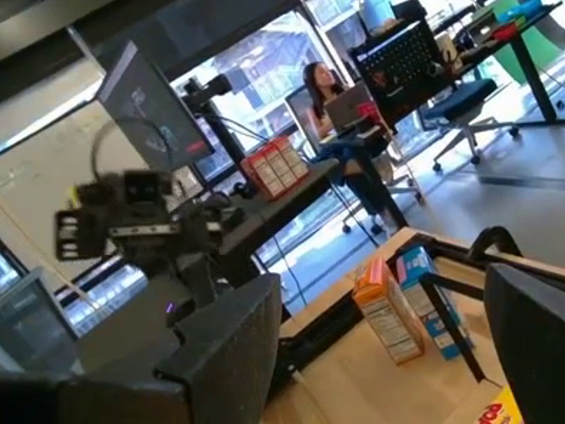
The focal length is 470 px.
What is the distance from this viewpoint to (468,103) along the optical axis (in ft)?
11.298

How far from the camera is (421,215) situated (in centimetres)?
329.9

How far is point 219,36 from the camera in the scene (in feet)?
12.053

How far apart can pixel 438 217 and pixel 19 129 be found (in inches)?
117.30

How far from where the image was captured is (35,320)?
1.940 meters

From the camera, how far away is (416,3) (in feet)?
8.305

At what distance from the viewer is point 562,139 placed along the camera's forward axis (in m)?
2.979

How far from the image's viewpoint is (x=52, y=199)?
10.695 feet

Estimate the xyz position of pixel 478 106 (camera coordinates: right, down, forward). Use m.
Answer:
(1.532, -0.823, 3.459)

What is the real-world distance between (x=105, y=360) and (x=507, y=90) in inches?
146.17

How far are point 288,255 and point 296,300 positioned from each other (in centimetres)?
62.8

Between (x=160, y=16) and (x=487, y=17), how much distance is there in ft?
7.754

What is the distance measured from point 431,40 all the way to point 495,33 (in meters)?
0.627

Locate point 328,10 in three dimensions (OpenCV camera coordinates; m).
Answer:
(0.377, -1.635, 3.728)

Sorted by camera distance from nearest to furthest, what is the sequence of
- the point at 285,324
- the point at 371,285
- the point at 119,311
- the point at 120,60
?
the point at 371,285, the point at 285,324, the point at 120,60, the point at 119,311

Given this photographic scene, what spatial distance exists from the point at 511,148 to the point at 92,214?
3462mm

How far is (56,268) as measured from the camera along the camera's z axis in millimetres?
3251

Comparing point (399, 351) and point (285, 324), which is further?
point (285, 324)

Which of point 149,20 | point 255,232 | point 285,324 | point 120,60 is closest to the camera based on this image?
point 285,324

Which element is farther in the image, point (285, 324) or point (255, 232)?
point (255, 232)

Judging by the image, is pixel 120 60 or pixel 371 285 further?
pixel 120 60

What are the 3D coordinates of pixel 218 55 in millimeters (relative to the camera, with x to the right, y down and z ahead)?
(-488, -1217, 3668)

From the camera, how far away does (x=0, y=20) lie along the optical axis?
3.339m
